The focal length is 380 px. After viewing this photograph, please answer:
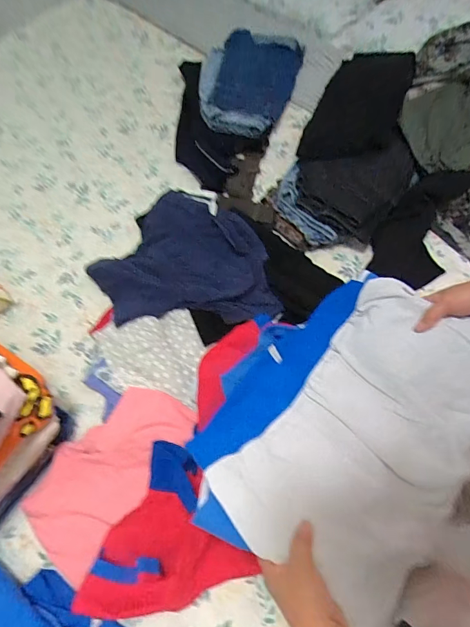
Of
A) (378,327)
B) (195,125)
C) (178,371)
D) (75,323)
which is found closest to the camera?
(378,327)

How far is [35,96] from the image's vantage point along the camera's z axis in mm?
1122

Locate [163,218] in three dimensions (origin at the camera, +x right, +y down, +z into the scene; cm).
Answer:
(-16.9, -22.3, 88.2)

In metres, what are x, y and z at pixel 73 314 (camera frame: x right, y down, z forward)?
(-0.362, 0.003, 0.842)

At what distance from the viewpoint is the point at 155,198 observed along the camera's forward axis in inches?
38.01

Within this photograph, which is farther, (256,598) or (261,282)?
(261,282)

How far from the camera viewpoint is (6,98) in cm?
113.7

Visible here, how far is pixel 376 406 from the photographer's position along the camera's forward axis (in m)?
0.57

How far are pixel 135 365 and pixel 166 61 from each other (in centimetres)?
97.7

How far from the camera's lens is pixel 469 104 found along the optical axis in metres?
0.96

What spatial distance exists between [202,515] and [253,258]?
0.51 m

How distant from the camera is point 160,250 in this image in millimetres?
854

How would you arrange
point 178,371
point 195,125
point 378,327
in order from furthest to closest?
point 195,125 > point 178,371 > point 378,327

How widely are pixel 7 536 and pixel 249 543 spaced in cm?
49.9

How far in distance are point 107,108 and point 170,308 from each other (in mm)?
695

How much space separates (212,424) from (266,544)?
0.17 metres

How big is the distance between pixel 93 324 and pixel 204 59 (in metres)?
0.85

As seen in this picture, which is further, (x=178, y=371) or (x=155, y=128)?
(x=155, y=128)

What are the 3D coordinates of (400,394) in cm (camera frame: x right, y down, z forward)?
(24.8, 12.1, 56.6)

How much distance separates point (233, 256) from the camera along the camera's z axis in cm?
82.1

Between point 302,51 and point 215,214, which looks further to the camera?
point 302,51

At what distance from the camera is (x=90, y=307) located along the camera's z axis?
2.764 ft

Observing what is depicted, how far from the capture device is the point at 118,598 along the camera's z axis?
585 mm
